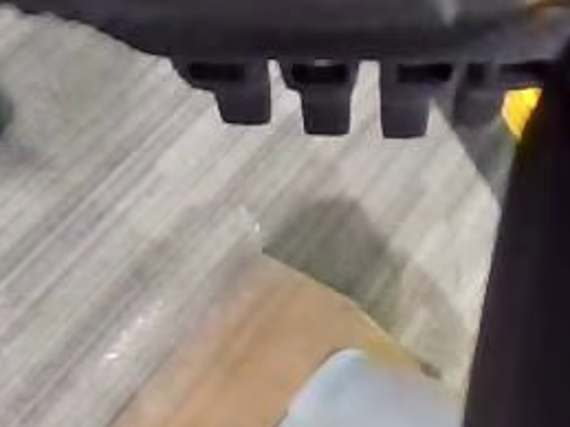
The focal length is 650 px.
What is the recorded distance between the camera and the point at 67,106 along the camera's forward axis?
660 millimetres

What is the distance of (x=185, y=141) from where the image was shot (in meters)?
0.73

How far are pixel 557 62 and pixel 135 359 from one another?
2.392ft

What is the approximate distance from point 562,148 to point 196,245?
72.5cm

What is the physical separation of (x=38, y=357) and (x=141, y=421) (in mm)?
125

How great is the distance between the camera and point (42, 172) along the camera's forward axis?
2.182ft

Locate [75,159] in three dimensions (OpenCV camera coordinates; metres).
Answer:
(-0.202, -0.055, 0.677)

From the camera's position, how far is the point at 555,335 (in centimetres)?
5.2

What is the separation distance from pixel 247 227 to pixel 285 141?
110mm

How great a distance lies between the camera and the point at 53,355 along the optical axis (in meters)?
0.72

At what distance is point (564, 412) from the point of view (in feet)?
0.17

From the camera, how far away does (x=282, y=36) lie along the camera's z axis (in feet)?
0.20

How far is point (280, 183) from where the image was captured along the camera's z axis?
0.80 metres

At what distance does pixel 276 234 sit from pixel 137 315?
0.18 metres

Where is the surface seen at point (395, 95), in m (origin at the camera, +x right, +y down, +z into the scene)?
(0.024, -0.025, 0.137)

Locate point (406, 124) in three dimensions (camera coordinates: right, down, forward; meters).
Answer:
(0.031, -0.023, 0.167)

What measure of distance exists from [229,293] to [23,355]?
7.99 inches

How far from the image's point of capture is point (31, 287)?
68.9cm
